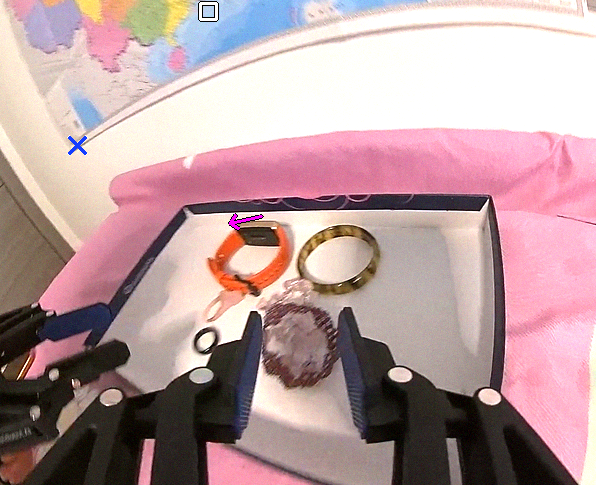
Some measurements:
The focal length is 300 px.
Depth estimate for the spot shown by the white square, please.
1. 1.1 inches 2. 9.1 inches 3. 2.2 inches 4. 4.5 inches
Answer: 2.
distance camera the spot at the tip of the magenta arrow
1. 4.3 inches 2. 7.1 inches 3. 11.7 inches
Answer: 3.
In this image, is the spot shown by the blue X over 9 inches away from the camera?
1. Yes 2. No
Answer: 1.
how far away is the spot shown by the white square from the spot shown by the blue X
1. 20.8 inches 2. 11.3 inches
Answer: 1.
